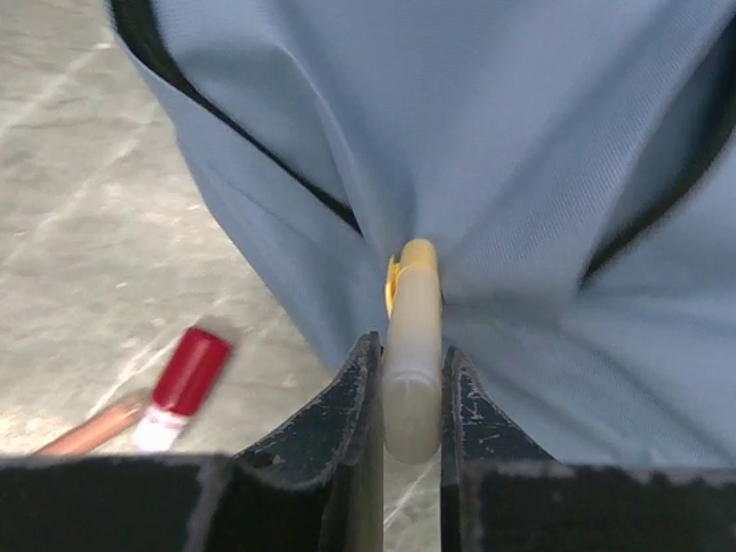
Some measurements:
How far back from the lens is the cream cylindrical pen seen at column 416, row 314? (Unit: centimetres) approx. 14.3 cm
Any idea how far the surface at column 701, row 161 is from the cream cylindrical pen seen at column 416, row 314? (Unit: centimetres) approx. 12.3 cm
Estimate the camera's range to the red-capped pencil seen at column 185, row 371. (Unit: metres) approx. 0.247 m
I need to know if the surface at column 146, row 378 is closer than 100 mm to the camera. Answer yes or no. no
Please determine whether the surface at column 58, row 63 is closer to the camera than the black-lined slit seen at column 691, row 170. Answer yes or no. no
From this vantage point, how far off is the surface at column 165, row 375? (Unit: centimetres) approx. 24.8 cm
